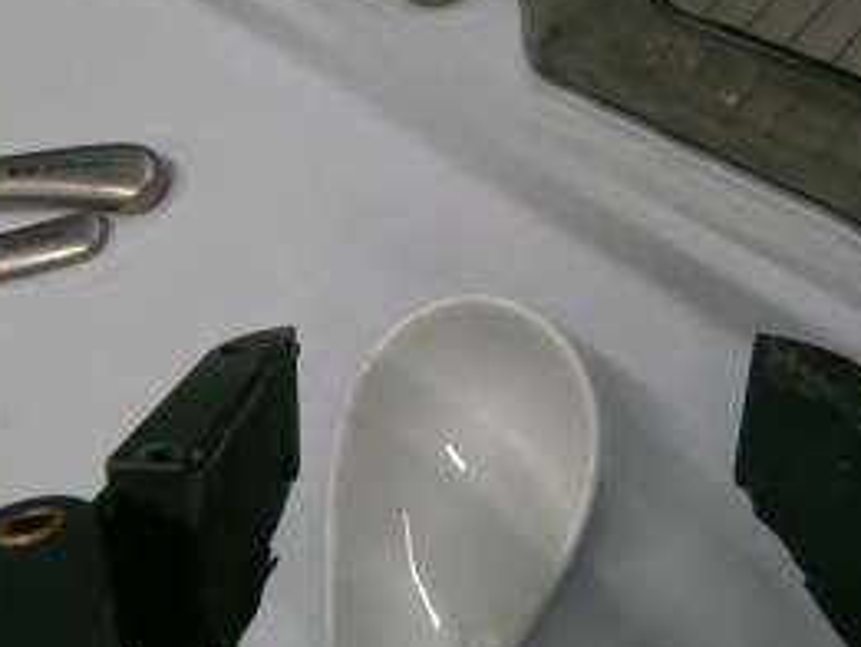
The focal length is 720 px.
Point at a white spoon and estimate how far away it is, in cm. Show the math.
Position in the image: (466, 463)
Opposite edges: (330, 502), (586, 520)
Apparent span = sqrt((586 - 330)^2 + (520 - 502)^2) = 257 px
Physical span ≈ 4.1 cm
Distance = focal length * physical span / apparent span = 720 * 4.1 / 257 = 11.5 cm
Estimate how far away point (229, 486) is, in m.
0.070
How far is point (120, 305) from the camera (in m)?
0.157
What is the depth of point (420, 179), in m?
0.158
